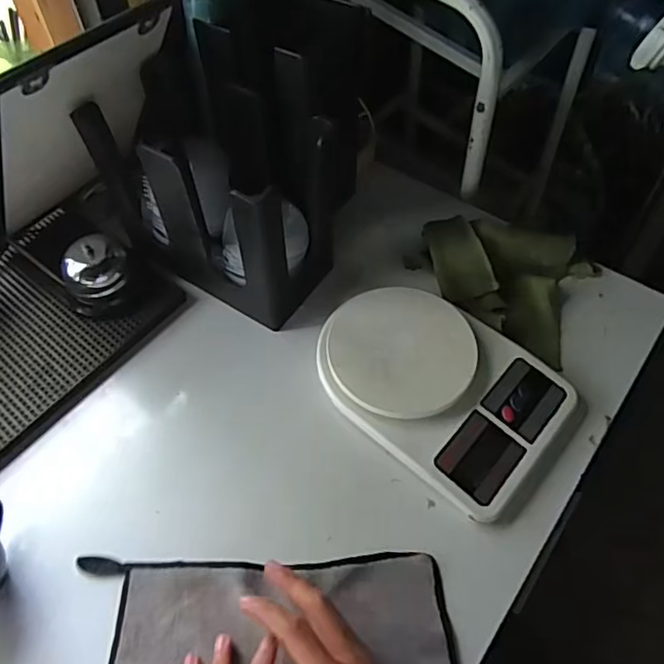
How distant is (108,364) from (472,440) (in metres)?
0.364

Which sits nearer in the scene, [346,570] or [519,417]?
[346,570]

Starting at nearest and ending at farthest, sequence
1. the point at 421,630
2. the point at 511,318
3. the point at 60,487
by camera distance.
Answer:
the point at 421,630
the point at 60,487
the point at 511,318

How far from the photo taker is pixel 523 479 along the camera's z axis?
0.529 metres

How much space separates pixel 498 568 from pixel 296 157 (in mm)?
416

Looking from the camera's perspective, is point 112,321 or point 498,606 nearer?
point 498,606

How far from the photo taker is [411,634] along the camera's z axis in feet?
1.528

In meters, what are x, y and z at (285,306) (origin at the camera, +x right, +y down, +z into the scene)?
(-0.049, -0.028, 0.604)

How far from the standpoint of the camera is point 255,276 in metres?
0.559

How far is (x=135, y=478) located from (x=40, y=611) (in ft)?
0.396

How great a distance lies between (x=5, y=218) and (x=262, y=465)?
0.407 meters

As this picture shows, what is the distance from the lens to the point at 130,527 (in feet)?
1.683

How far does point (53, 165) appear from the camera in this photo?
0.690 meters

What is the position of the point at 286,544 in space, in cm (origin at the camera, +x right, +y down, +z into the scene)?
(-4.1, 18.5, 53.4)

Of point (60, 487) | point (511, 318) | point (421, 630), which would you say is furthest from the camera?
point (511, 318)

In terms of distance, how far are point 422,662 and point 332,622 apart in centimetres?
8.2

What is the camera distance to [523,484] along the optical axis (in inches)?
20.76

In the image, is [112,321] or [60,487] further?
[112,321]

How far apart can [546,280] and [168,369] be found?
16.07 inches

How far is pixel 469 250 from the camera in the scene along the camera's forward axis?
2.091 feet

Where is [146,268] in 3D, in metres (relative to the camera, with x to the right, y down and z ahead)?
(-0.210, -0.073, 0.643)

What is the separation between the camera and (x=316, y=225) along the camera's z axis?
0.592 m

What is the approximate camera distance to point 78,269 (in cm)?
61.9
